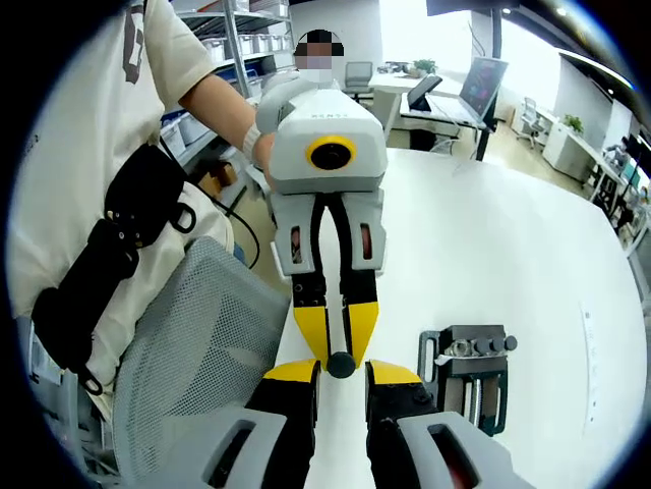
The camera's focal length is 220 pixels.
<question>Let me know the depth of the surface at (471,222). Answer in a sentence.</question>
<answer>The surface at (471,222) appears at a camera distance of 14.4 inches.</answer>
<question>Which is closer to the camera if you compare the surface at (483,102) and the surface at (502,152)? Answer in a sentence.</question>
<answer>Between the surface at (483,102) and the surface at (502,152), the one that comes first in depth is the surface at (483,102).</answer>
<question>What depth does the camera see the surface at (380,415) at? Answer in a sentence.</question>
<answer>Along the camera's viewing axis, the surface at (380,415) is 2.3 inches out.</answer>
